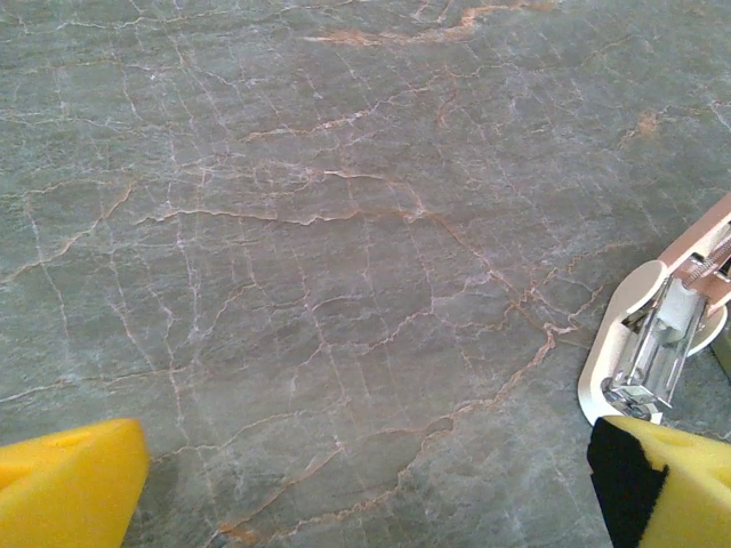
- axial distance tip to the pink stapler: 67 millimeters
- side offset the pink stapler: 105 millimeters right
